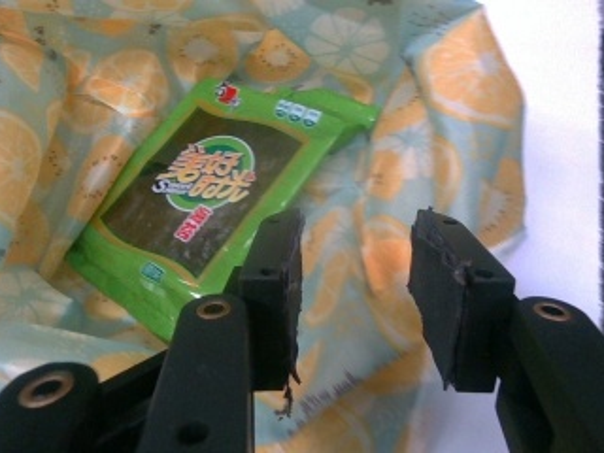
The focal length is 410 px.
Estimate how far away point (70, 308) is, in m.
0.181
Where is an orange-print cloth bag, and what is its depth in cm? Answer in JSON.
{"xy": [74, 70], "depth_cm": 22.6}
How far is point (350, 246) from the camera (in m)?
0.157
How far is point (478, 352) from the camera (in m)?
0.077
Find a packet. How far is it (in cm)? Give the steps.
Location: (223, 165)
Edge pixels: (110, 297), (297, 90)
Size in pixels = sqrt((297 - 110)^2 + (297 - 90)^2) = 279 px
True size: about 14.8 cm
Distance = focal length * true size / size in pixels = 410 * 14.8 / 279 = 21.7 cm
